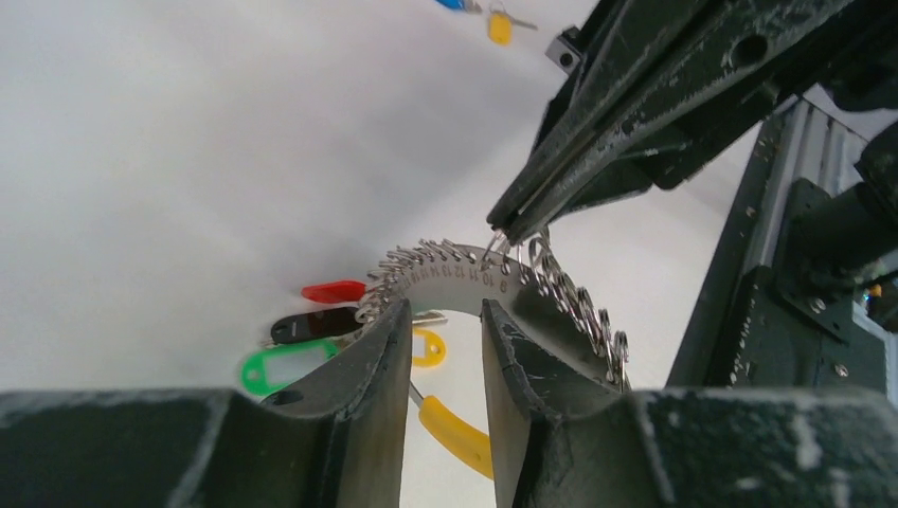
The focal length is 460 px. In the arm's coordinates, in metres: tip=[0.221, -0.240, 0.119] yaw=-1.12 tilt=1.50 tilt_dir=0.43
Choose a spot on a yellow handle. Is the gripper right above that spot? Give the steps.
Yellow handle: at (437, 417)
Going straight down, the gripper lands at: (387, 409)
Error right in the image ≈ 0.017 m
Error up in the image ≈ -0.014 m
Image right, in the arm's axes = (cos(yaw), sin(yaw)) = (cos(-1.12), sin(-1.12)) = (0.436, -0.900)
Image up, in the arm's axes = (-sin(yaw), cos(yaw)) = (0.900, 0.436)
Move = error right × image right + error up × image up = 0.017 × (0.436, -0.900) + (-0.014) × (0.900, 0.436) = (-0.005, -0.021) m
Target = tip + move = (0.221, -0.240) + (-0.005, -0.021) = (0.216, -0.261) m
Length of the move = √((-0.005)² + (-0.021)²) = 0.022 m
Lined up (within 0.02 m)? 0.022 ≥ 0.02, so no
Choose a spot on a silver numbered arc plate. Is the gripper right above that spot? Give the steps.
Silver numbered arc plate: at (447, 283)
Going straight down, the gripper lands at: (387, 409)
Error right in the image ≈ 0.005 m
Error up in the image ≈ 0.020 m
Image right, in the arm's axes = (cos(yaw), sin(yaw)) = (cos(-1.12), sin(-1.12)) = (0.436, -0.900)
Image up, in the arm's axes = (-sin(yaw), cos(yaw)) = (0.900, 0.436)
Move = error right × image right + error up × image up = 0.005 × (0.436, -0.900) + 0.020 × (0.900, 0.436) = (0.020, 0.004) m
Target = tip + move = (0.221, -0.240) + (0.020, 0.004) = (0.241, -0.236) m
Length of the move = √(0.020² + 0.004²) = 0.02040 m
Lined up (within 0.02 m)? 0.02040 ≥ 0.02, so no
